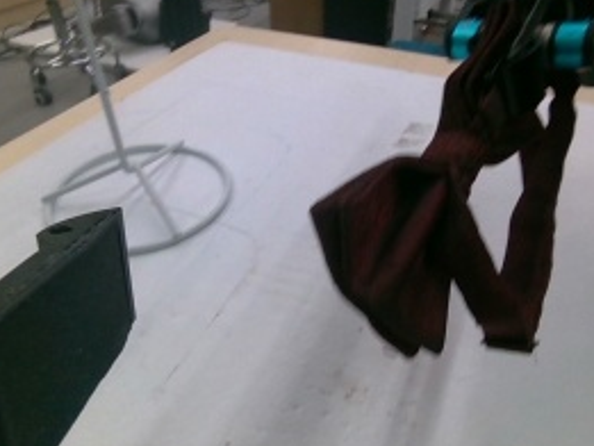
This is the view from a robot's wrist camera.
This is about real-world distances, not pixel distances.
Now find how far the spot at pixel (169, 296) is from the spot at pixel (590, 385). 23.9 centimetres.
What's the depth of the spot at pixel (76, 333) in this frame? 7.3 centimetres.
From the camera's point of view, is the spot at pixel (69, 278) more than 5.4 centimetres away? Yes.
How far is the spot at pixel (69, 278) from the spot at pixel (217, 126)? 41.0 centimetres.
